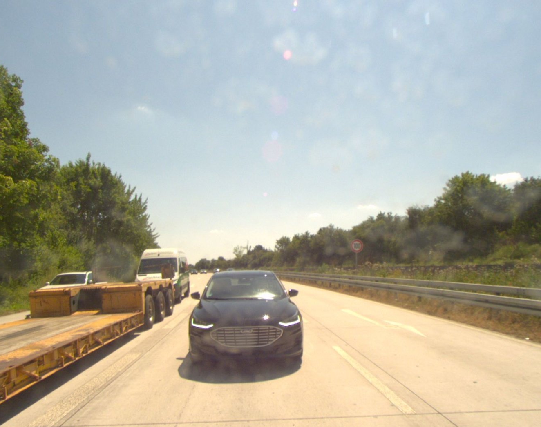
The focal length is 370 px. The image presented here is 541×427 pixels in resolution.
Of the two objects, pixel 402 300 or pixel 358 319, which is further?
pixel 402 300

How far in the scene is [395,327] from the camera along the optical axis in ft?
30.4

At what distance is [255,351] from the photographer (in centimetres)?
503

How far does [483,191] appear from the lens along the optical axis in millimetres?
37574

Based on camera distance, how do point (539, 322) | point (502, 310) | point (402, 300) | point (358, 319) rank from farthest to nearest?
point (402, 300) → point (358, 319) → point (502, 310) → point (539, 322)

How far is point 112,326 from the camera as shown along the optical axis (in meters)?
7.14

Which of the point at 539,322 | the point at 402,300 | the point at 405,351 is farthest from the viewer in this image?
the point at 402,300

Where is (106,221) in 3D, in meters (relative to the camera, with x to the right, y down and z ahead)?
(-16.12, 0.84, 35.93)

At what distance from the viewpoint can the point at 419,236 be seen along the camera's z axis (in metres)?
47.6

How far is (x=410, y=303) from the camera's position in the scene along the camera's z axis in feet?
43.4

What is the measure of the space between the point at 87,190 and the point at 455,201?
37605 mm

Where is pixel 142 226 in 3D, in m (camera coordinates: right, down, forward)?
(-14.39, 1.57, 41.18)

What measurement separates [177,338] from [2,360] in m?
4.22

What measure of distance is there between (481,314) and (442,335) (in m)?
2.68

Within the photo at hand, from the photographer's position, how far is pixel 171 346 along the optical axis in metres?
7.55

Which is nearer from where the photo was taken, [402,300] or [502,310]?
[502,310]

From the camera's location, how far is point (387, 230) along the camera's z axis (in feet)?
182

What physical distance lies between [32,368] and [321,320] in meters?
7.91

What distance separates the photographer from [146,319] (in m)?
8.88

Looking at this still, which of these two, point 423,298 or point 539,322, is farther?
point 423,298

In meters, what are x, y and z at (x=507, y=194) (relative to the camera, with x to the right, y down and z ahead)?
(21.76, -1.48, 36.09)

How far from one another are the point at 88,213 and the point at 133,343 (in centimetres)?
3318

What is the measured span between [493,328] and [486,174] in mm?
36756
